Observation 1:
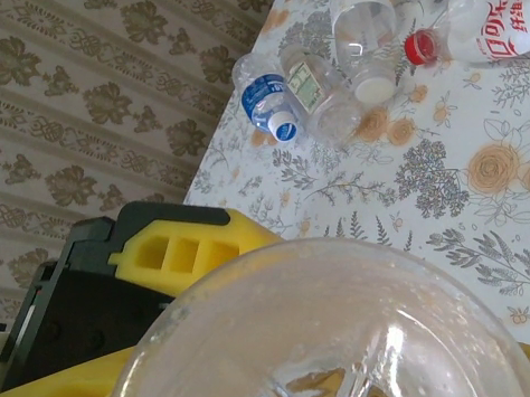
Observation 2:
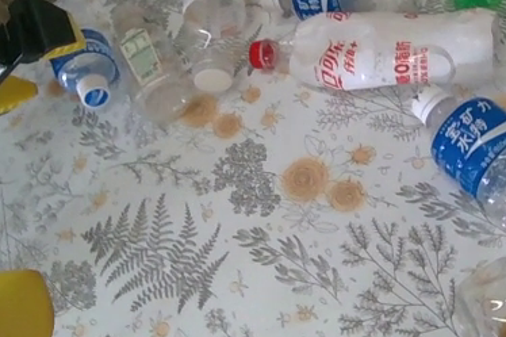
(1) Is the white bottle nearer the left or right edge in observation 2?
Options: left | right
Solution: right
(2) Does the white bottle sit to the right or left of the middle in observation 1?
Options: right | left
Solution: right
